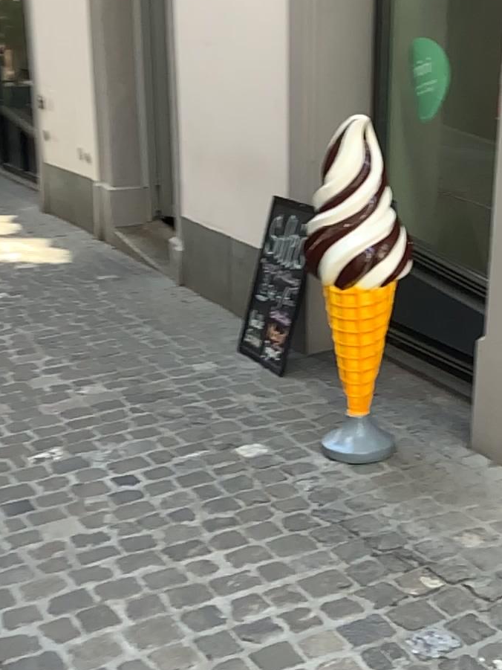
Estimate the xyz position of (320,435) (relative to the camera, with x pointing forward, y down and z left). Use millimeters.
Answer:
(3532, 299, -207)

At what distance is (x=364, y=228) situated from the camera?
313 centimetres

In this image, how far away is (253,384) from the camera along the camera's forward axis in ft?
13.2

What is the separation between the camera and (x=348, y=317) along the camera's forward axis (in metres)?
3.23

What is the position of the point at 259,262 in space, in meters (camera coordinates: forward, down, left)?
(4.33, -0.26, -0.03)

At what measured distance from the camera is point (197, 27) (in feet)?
16.4

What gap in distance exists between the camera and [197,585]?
269cm

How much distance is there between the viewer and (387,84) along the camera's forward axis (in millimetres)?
4203

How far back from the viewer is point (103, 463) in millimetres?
3429

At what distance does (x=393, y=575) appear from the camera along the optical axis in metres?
2.68

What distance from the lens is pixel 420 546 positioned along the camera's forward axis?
2.80 meters
